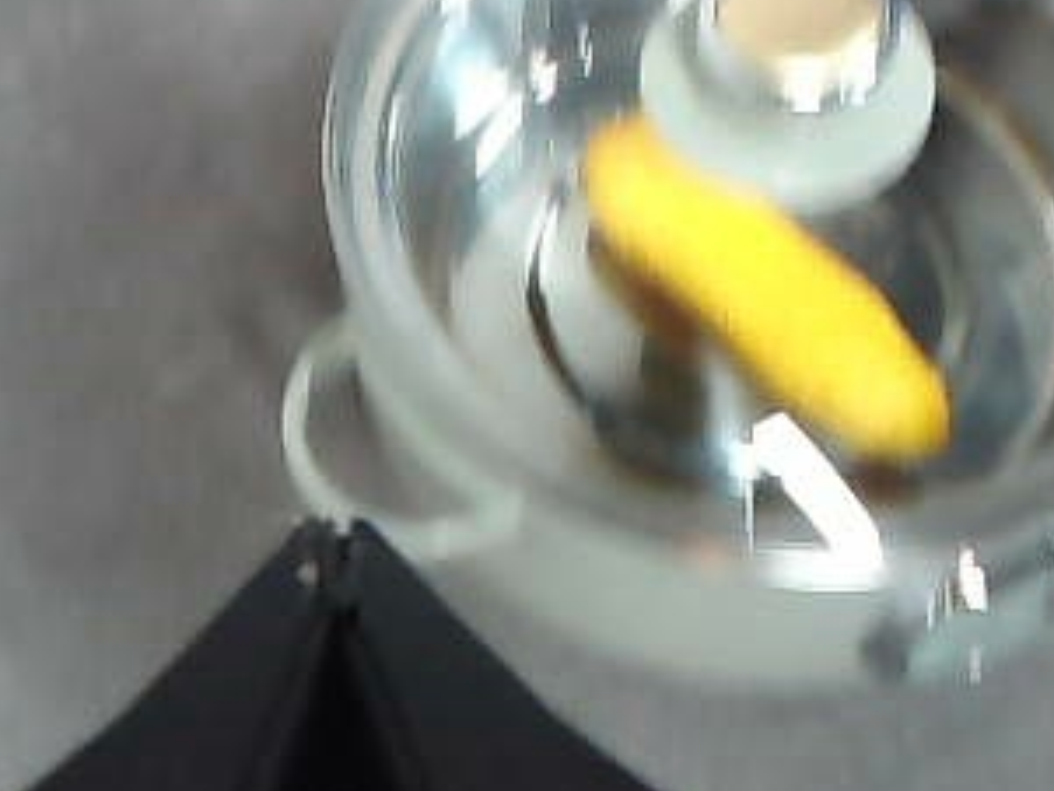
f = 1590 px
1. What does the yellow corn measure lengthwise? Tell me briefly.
About 13.0 cm, I think.
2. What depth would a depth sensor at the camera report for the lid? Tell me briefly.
49.4 cm or so.
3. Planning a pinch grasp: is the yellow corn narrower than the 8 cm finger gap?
Yes
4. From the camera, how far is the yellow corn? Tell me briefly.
43.8 cm.
